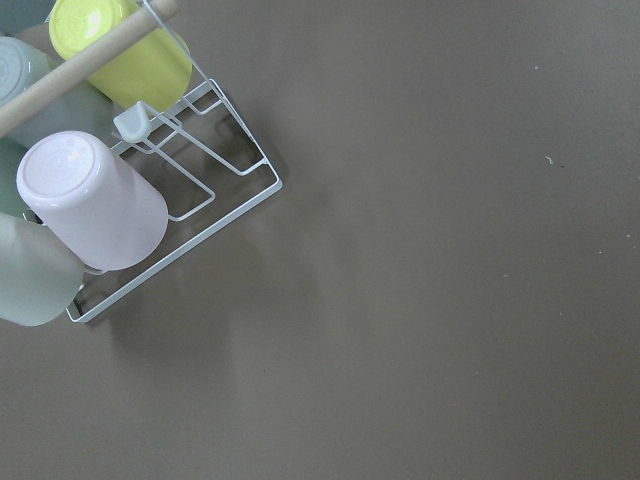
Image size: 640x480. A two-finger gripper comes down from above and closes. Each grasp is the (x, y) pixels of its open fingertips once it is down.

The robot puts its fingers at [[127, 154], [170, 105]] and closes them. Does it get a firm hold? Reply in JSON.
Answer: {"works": true}

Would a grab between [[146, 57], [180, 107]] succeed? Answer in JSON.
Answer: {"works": false, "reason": "slips"}

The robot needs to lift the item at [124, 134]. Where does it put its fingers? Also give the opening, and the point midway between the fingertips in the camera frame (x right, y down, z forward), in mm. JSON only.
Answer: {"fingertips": [[117, 164], [183, 97]], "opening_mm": 63, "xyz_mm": [-113, -74, 310]}

